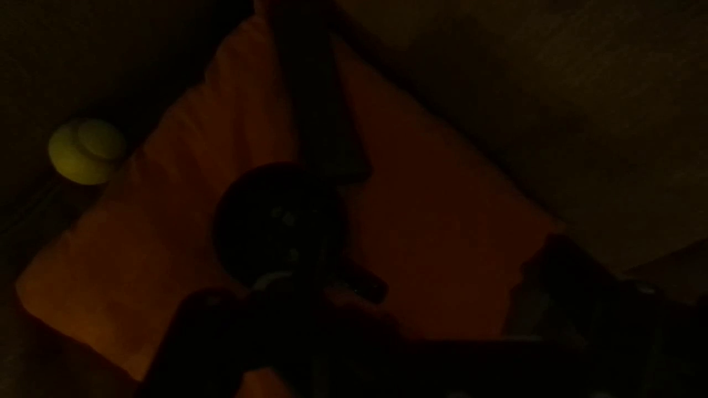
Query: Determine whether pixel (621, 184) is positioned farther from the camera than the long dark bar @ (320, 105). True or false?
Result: true
